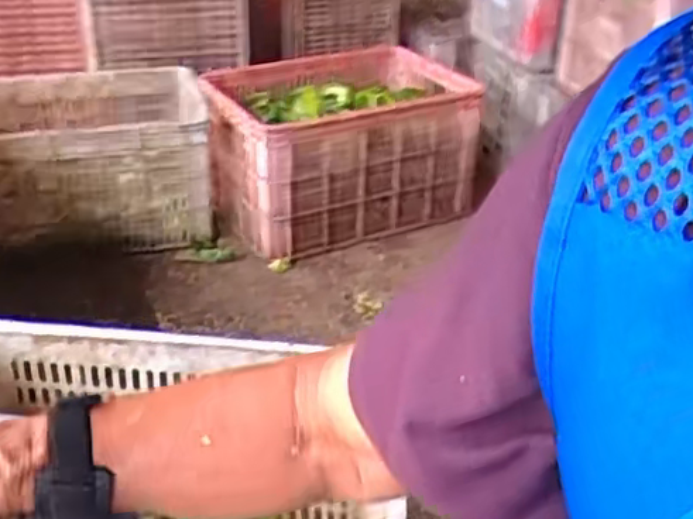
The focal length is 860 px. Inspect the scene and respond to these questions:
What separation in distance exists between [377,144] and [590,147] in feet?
4.502

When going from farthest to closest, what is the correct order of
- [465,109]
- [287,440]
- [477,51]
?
[477,51]
[465,109]
[287,440]

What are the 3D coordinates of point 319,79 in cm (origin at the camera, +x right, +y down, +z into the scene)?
(-5.7, -37.9, 181.6)

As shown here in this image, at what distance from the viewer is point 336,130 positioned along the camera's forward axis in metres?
1.536

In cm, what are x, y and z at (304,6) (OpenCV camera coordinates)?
(-9.3, -55.4, 188.6)

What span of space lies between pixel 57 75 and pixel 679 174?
167.7 cm

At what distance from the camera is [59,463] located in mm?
423

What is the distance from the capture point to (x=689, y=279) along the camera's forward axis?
22.2 centimetres

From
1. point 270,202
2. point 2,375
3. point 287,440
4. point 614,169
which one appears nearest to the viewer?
point 614,169

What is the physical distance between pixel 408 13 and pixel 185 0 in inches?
21.41

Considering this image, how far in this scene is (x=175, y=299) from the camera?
1506 mm

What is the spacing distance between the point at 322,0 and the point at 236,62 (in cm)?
27.4

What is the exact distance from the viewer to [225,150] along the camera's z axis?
5.224 feet

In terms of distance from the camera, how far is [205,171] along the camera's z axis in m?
1.607

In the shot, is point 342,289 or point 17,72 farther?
point 17,72

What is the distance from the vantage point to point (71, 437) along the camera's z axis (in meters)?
0.434

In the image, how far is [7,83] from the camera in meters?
1.682

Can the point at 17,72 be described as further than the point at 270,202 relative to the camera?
Yes

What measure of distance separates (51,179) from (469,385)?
1.348m

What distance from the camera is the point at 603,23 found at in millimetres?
1480

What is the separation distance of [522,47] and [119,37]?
83.4cm

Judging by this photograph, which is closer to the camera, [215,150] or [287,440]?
[287,440]

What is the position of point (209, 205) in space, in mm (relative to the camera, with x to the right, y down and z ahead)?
(-264, -105, 1654)
